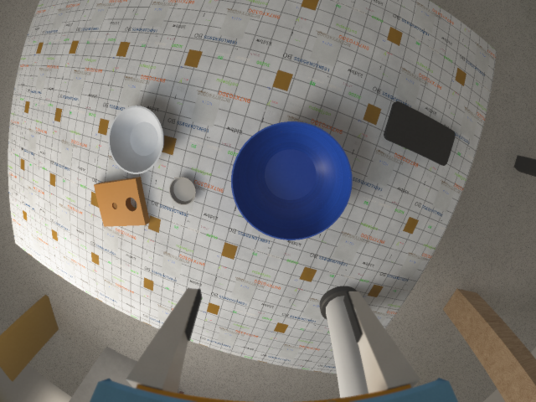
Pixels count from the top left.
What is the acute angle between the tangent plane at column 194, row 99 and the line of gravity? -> About 90°
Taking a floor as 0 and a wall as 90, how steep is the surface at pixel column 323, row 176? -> About 39°
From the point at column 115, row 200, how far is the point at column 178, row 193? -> About 140 millimetres
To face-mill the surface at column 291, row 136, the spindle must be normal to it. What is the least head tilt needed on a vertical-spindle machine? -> About 48°
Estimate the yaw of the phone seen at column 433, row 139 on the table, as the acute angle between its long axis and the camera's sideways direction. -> About 16°
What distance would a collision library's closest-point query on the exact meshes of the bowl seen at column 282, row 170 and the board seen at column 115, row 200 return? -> About 200 millimetres
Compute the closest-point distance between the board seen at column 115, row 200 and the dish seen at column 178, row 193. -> About 64 millimetres
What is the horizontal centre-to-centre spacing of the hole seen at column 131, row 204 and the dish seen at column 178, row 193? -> About 114 millimetres
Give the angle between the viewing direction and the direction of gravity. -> About 17°
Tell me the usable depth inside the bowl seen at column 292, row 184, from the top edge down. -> About 68 millimetres
